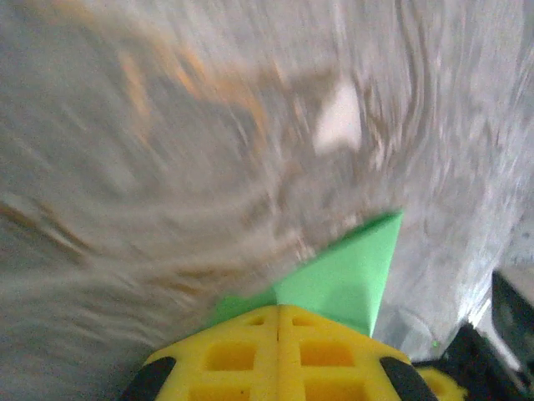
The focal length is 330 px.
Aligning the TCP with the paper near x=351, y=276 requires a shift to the right.
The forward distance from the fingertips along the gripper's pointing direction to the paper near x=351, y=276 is 0.027m.
